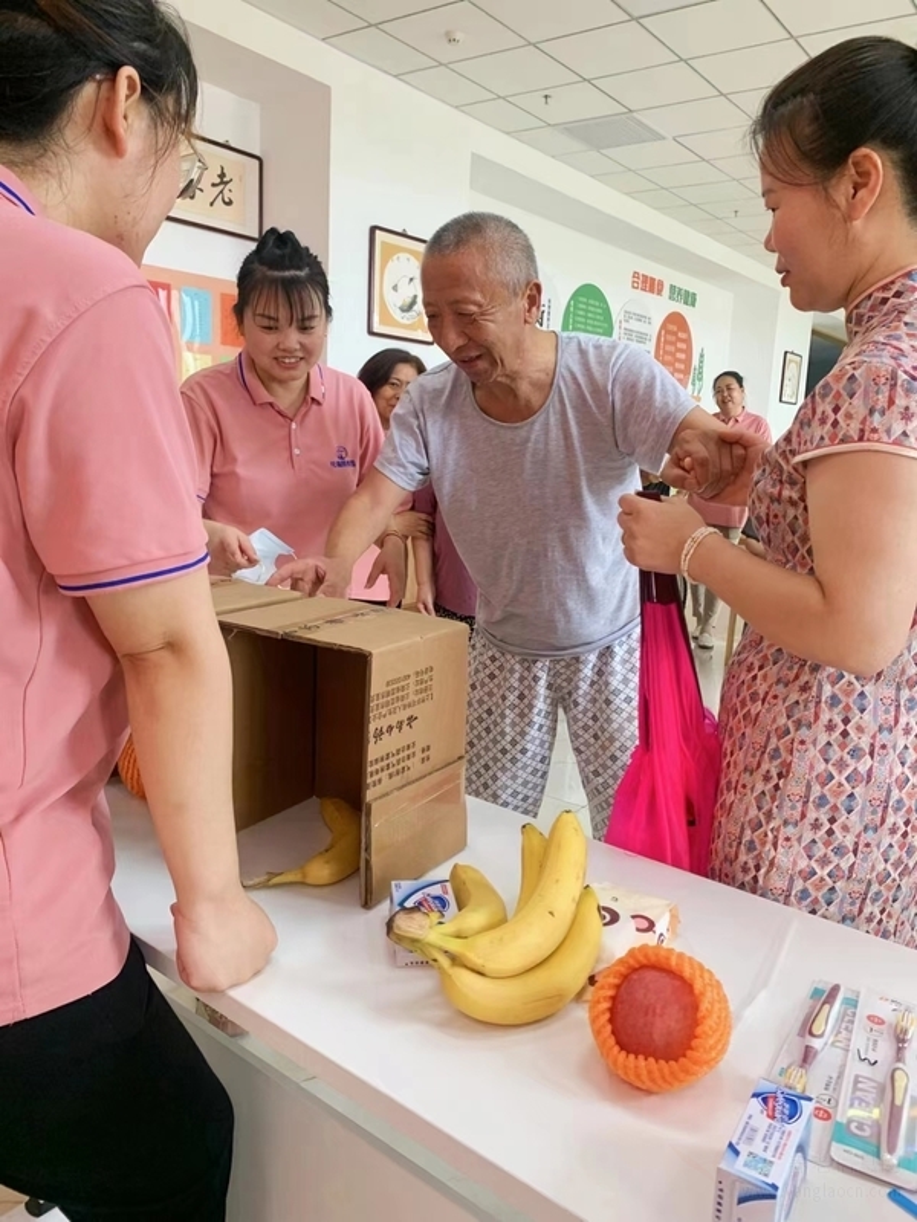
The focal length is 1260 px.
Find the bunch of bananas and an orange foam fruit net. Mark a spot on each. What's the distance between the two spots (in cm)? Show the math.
Bunch of bananas: at (517, 941), depth ≈ 106.7 cm
Orange foam fruit net: at (661, 1019), depth ≈ 97.1 cm
Gap across the image ≈ 11.2 cm
Depth gap = 106.7 - 97.1 = 9.6 cm
Straight-line distance = √(gap across the image² + depth gap²) = √(11.2² + 9.6²) = 14.8 cm
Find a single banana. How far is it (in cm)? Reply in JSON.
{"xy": [524, 923], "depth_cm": 108.5}
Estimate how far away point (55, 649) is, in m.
0.956
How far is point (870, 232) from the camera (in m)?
1.153
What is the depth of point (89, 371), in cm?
89.0
